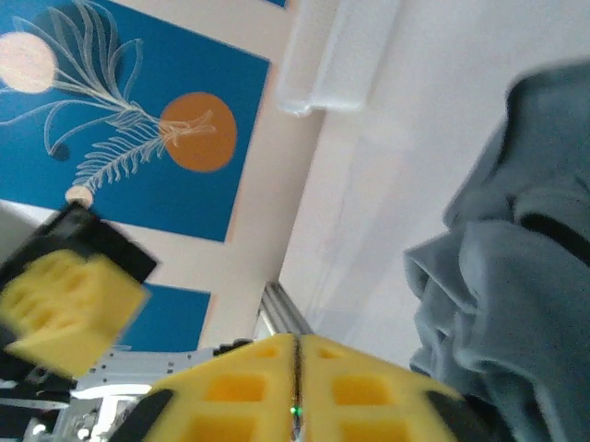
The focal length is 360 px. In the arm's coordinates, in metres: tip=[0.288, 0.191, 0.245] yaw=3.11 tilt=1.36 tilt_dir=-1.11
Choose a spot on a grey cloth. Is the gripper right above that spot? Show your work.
Grey cloth: pixel (501, 284)
Spot straight below the gripper: (487, 371)
Gap right in the image ≈ 0.001 m
Gap up in the image ≈ 0.034 m
Image right, in the arm's axes = (cos(yaw), sin(yaw)) = (cos(3.11), sin(3.11)) = (-1.000, 0.032)
Image up, in the arm's axes = (-sin(yaw), cos(yaw)) = (-0.032, -1.000)
Move = gap right · image right + gap up · image up = 0.001 · (-1.000, 0.032) + 0.034 · (-0.032, -1.000) = (-0.002, -0.034) m
Goal = tip + move = (0.288, 0.191) + (-0.002, -0.034) = (0.286, 0.157) m
Length of the move = √((-0.002)² + (-0.034)²) = 0.034 m
Lined up (within 0.02 m)? 0.034 ≥ 0.02, so no
